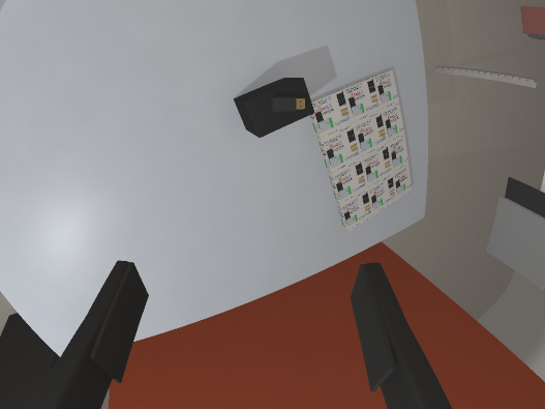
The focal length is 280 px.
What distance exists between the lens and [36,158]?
0.891 ft

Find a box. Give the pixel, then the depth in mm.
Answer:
[263,106], 295 mm

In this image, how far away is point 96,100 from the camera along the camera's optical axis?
278mm

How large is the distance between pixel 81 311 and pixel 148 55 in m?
0.41

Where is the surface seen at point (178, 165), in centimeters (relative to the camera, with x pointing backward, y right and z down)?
(-34.9, -12.2, -5.1)

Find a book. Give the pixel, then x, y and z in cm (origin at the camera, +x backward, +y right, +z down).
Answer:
(363, 146), at (-42.5, 14.5, -9.2)

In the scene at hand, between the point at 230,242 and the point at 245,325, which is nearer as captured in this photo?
the point at 230,242

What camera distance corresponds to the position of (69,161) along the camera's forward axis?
29.2 cm

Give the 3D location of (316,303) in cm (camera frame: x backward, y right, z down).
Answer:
(-67.8, 11.3, 25.2)

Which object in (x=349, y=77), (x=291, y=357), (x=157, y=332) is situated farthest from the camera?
(x=291, y=357)

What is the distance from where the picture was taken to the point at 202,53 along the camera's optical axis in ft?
0.99

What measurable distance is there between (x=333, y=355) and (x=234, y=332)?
251 millimetres

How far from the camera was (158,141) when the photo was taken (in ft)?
1.07

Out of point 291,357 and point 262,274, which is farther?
point 291,357

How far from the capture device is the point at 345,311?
63.6 cm

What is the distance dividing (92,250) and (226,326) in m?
0.43

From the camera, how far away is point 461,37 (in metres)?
1.38

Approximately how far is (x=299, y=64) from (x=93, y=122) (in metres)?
0.28

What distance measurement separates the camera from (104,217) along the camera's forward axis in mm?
339
